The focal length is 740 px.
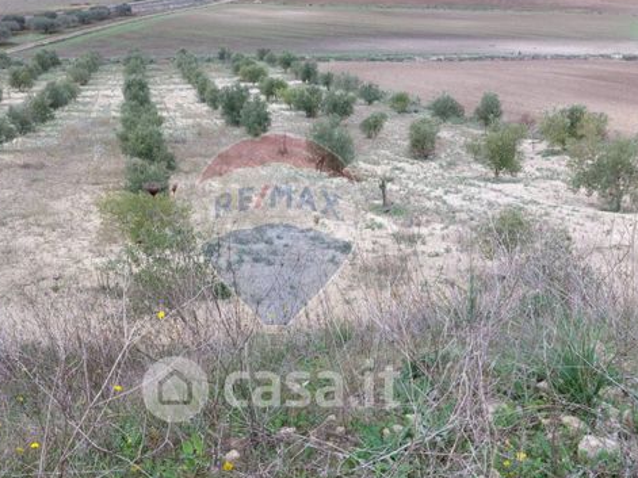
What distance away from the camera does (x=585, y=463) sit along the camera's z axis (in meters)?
3.99

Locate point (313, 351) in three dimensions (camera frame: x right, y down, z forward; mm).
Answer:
(-44, 871, 5719)

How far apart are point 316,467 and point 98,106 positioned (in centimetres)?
4236

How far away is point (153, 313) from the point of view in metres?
6.04

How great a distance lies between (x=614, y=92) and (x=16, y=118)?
40.0m

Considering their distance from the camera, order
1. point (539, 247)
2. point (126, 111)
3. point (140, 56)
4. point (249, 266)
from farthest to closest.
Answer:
point (140, 56)
point (126, 111)
point (249, 266)
point (539, 247)

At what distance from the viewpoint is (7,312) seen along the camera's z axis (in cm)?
709

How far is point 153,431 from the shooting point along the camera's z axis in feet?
14.5

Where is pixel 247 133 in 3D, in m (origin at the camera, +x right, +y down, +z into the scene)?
(-3.29, -4.84, 33.67)

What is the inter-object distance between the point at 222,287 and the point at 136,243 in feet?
31.6

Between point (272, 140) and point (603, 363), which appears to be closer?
point (603, 363)

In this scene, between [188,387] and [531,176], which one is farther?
[531,176]

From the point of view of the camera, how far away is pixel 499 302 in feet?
17.9

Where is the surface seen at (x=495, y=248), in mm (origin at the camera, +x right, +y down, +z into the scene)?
(1684, 91, 7209)

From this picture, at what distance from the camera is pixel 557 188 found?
1015 inches

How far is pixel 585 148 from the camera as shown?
24.8 meters

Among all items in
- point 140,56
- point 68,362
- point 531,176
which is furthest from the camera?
point 140,56

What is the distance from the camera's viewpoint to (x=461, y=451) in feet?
13.4

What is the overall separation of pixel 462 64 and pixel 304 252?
205ft

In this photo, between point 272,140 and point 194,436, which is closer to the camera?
point 194,436

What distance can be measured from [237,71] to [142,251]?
47589 millimetres

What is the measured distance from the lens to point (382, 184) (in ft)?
68.6

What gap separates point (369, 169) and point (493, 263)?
2061 centimetres
